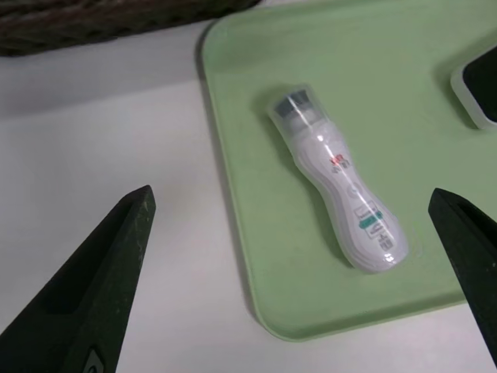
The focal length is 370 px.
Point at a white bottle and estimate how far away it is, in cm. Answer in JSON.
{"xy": [337, 178], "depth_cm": 27.1}
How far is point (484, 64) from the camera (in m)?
0.291
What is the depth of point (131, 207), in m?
0.108
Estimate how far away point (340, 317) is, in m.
0.302
